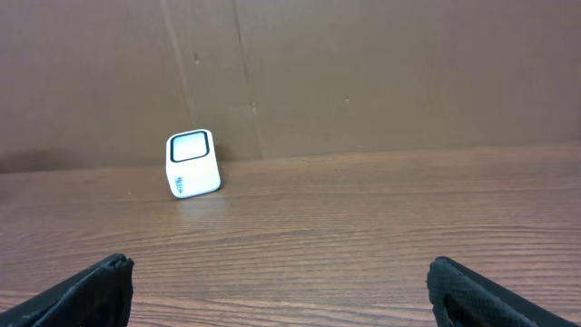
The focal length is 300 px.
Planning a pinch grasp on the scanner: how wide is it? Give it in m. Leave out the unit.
0.090
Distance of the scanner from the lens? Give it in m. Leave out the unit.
0.527
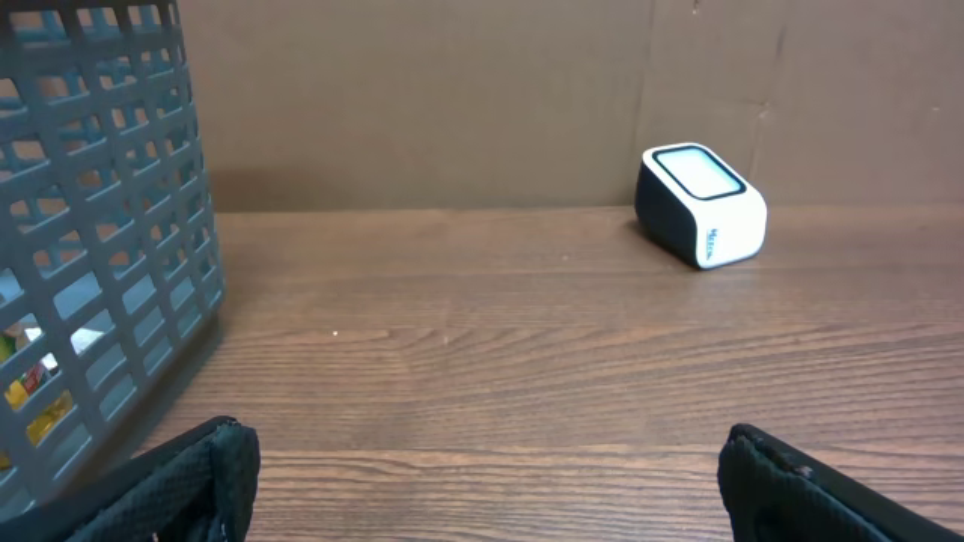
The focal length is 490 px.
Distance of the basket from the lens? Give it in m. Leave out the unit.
0.238
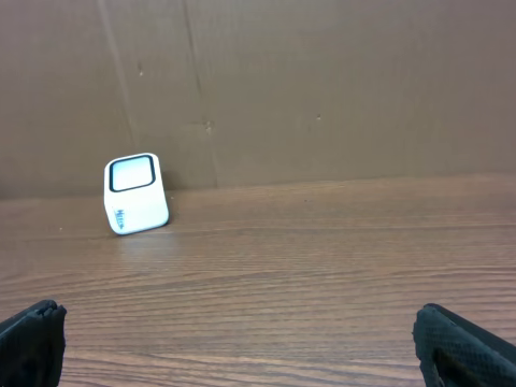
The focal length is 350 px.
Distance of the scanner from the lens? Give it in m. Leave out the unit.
0.526
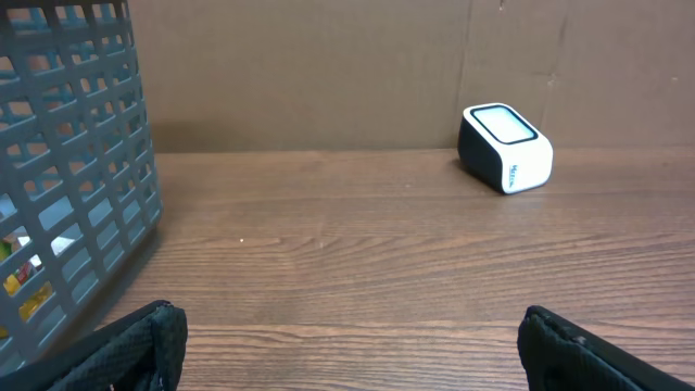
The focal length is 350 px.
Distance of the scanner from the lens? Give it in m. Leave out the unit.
0.462
